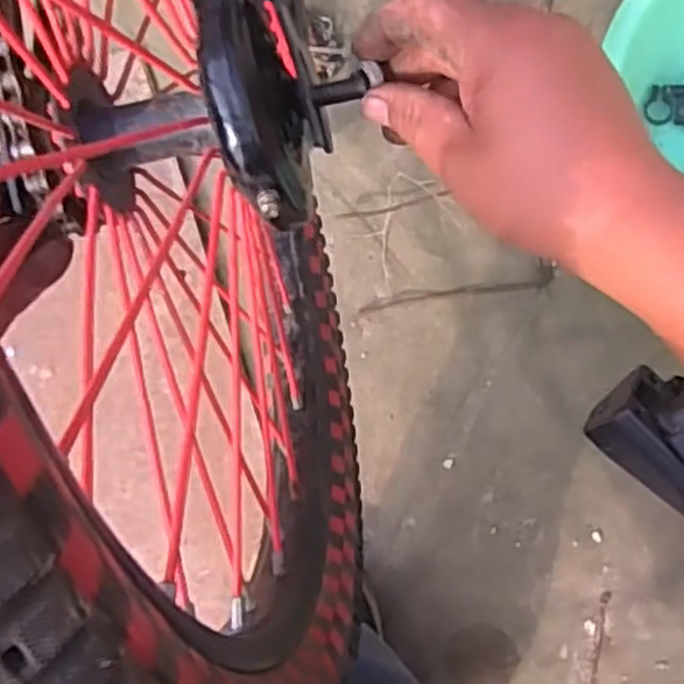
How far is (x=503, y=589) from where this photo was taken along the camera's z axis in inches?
28.93

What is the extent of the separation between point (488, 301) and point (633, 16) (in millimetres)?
272

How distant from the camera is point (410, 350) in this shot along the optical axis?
75.2 centimetres

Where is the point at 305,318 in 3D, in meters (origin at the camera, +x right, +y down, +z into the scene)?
(-0.020, -0.016, 0.526)

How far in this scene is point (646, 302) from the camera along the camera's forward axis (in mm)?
271

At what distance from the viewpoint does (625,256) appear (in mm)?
269

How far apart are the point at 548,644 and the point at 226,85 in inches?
23.89

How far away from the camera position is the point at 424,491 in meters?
0.74

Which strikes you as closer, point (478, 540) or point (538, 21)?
point (538, 21)

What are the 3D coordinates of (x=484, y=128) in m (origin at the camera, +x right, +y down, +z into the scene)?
(0.051, -0.075, 0.281)

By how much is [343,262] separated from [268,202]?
1.477ft

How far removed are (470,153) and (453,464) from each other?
490mm

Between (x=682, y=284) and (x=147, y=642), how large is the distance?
0.627 feet

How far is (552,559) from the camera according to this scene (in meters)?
0.72

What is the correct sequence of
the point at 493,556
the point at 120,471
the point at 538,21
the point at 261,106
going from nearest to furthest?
the point at 538,21
the point at 261,106
the point at 120,471
the point at 493,556

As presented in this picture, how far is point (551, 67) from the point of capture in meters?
0.27

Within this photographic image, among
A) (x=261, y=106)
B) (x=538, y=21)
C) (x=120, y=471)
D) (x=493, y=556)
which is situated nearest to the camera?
(x=538, y=21)

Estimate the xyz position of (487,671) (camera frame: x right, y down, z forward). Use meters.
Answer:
(0.134, 0.293, 0.736)

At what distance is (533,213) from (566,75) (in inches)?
1.94

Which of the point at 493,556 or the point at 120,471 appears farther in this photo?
the point at 493,556

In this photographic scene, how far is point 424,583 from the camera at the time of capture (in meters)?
0.74

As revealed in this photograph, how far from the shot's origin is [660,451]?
0.29 meters

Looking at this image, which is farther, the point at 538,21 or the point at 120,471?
the point at 120,471
